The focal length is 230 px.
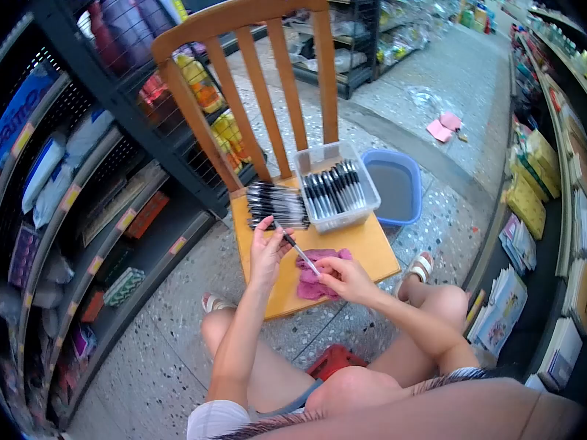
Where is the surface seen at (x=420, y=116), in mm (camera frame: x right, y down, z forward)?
(780, -643, 1120)

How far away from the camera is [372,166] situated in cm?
99.7

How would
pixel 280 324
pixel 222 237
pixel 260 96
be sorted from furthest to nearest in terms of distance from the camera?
pixel 222 237, pixel 280 324, pixel 260 96

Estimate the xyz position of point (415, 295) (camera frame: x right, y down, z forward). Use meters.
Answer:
(0.351, 0.217, 0.551)

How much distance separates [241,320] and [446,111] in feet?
5.221

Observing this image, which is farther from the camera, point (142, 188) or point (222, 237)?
point (222, 237)

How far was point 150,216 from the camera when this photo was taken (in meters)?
0.882

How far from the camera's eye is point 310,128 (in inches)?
46.90

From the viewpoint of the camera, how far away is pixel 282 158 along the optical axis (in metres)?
0.546

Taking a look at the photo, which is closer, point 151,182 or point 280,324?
point 151,182

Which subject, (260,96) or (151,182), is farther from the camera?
(151,182)

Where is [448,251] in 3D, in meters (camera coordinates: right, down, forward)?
(0.705, 0.140, 0.845)

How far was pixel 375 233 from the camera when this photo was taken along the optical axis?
538mm

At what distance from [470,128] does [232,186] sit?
142.7cm

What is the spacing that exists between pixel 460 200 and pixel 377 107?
0.727 meters

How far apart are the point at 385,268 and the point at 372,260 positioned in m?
0.037

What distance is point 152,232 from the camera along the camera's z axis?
3.083ft

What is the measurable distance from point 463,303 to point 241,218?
58.2 centimetres

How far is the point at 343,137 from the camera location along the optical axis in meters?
1.128

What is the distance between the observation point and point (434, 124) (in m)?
1.071

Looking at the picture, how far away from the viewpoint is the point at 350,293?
0.372 metres

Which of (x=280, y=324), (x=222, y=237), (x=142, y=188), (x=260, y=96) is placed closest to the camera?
(x=260, y=96)

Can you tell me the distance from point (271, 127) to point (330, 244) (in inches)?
12.52
